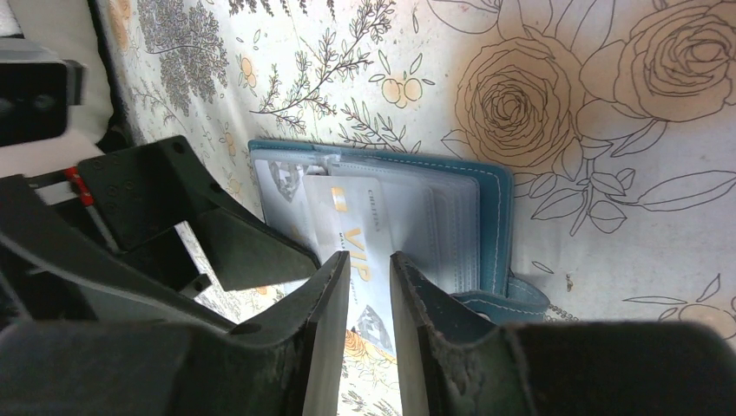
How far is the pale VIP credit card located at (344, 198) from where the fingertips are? 3.0cm
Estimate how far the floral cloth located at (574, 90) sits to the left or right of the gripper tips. Right 5.5cm
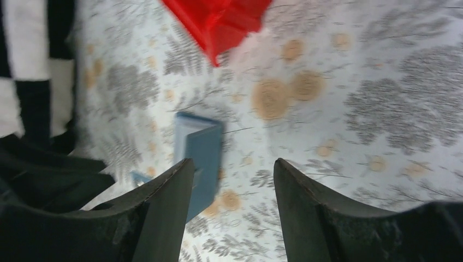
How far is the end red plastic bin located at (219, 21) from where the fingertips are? 12.8cm
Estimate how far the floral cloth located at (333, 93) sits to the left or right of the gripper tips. Right 9.6cm
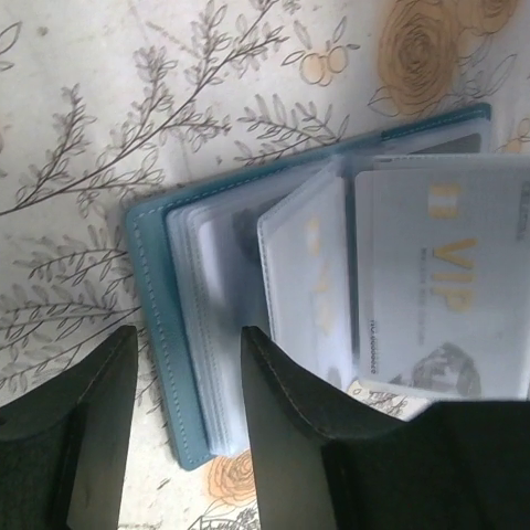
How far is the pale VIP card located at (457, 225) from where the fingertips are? 8.6cm
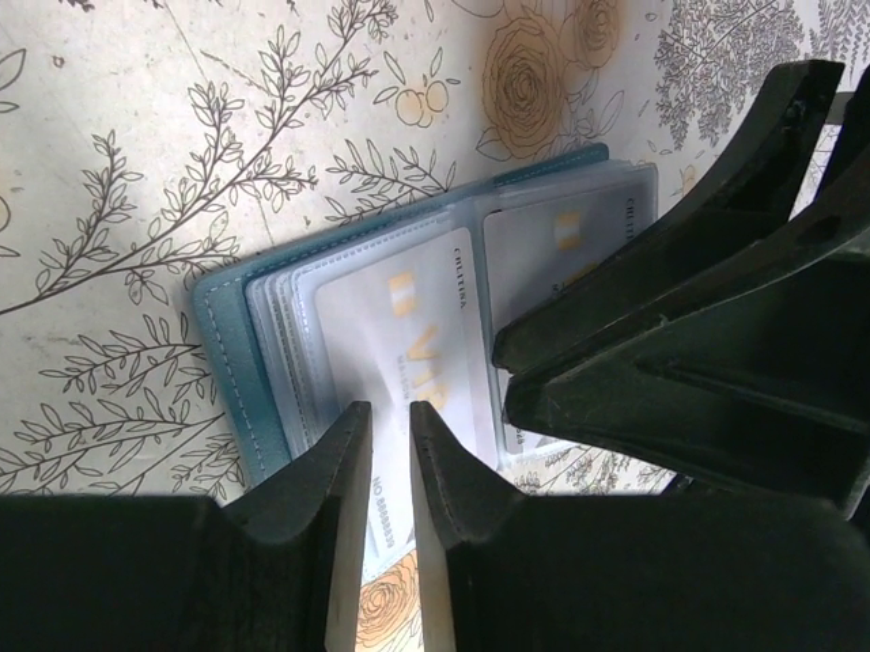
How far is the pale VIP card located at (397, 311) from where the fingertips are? 2.5cm
